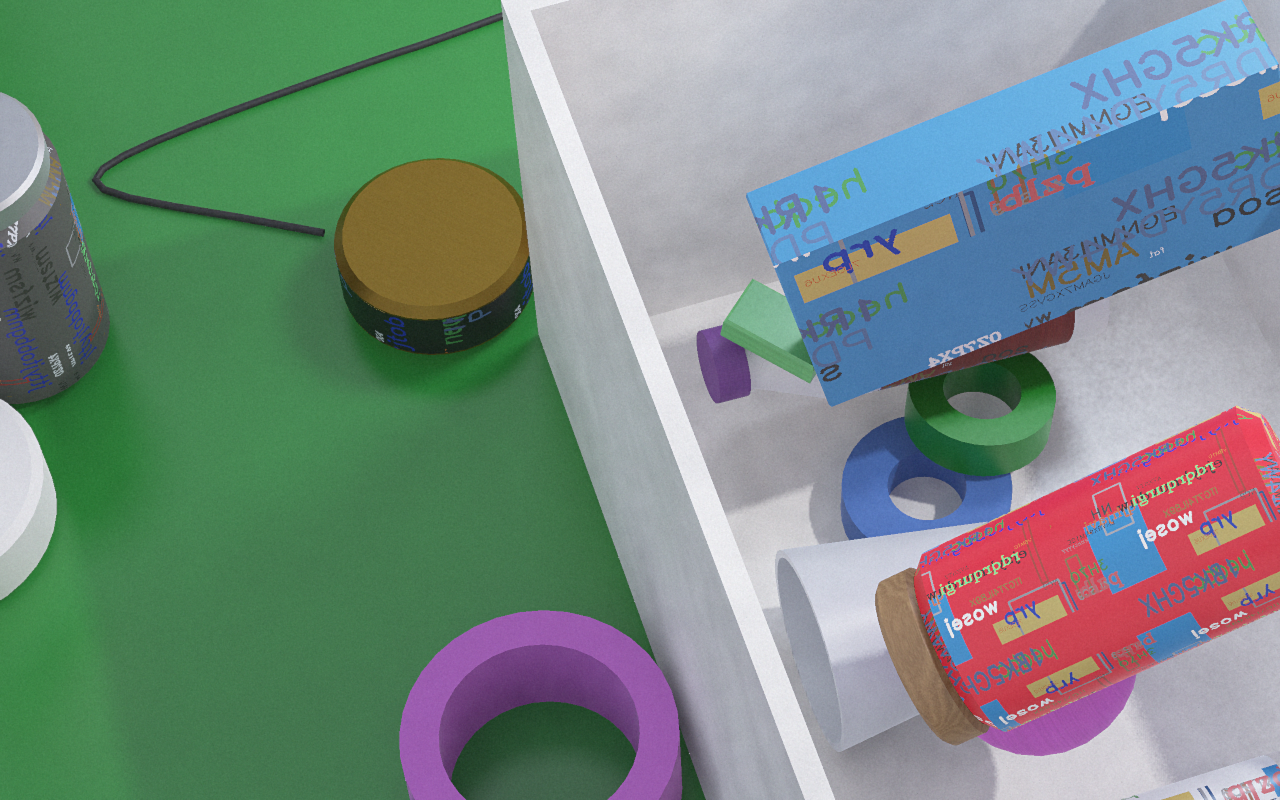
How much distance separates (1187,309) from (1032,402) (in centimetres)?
10.8

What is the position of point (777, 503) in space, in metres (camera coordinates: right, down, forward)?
(0.057, 0.043, 1.217)

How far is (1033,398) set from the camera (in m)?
1.20

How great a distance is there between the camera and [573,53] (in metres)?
1.11

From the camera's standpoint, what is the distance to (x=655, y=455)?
101.9 centimetres

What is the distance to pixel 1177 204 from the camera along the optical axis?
1084 millimetres

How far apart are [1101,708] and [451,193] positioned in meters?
0.38

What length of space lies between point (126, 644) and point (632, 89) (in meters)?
0.30

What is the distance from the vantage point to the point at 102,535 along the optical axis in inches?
48.14

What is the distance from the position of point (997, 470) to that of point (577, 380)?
174mm

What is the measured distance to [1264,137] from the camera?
3.504 ft

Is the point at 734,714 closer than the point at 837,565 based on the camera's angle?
Yes

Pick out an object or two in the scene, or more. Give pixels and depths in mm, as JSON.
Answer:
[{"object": "jar", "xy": [1091, 581], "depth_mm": 970}]

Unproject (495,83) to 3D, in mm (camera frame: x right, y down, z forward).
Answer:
(-66, -144, 1345)

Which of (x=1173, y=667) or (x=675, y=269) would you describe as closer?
(x=1173, y=667)

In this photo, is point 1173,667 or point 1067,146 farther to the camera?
point 1173,667

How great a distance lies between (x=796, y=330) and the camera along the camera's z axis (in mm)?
1146

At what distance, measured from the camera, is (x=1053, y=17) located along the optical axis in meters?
1.18
